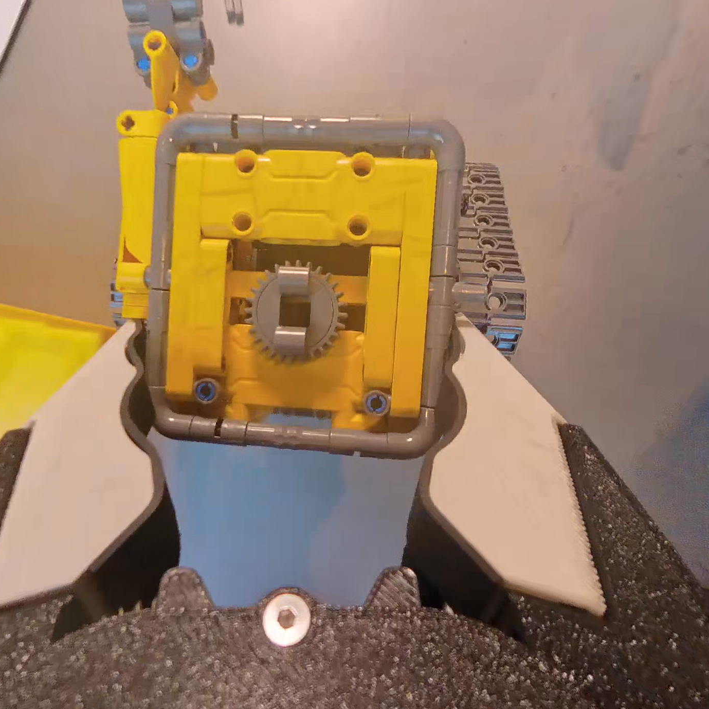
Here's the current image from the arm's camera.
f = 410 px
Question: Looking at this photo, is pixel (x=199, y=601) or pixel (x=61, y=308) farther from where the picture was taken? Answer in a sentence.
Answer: It's pixel (x=61, y=308).

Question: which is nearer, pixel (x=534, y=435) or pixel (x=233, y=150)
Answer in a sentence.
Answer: Pixel (x=534, y=435) is nearer.

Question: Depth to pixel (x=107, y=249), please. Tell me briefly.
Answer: 22.3 cm or so.

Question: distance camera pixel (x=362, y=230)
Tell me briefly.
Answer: Close to 11.8 cm.

